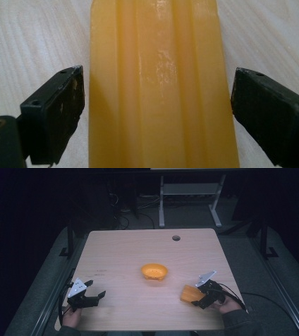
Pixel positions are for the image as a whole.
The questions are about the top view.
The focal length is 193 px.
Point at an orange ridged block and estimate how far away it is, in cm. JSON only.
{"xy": [159, 80], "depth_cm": 9.9}
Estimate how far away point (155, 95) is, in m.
0.10
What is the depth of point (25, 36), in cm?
13.6
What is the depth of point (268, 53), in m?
0.13
